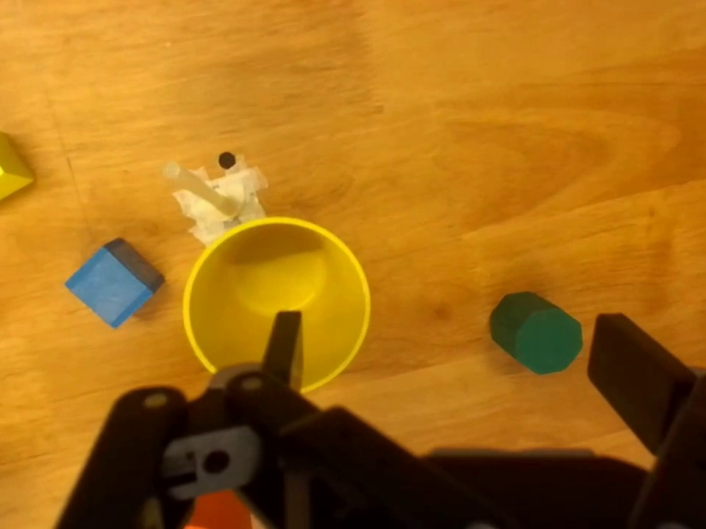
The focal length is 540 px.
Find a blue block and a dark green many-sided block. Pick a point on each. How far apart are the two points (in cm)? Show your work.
Blue block: pixel (114, 283), depth ≈ 27.0 cm
Dark green many-sided block: pixel (535, 331), depth ≈ 29.1 cm
Gap in the image plane ≈ 22.0 cm
Depth gap = 29.1 − 27.0 = 2.1 cm
Total distance = √(gap in the image plane² + depth gap²) = √(22.0² + 2.1²) = 22.1 cm
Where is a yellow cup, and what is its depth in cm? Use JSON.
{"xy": [277, 267], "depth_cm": 30.0}
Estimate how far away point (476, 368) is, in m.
0.334
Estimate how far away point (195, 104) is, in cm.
28.5
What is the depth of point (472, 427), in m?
0.342
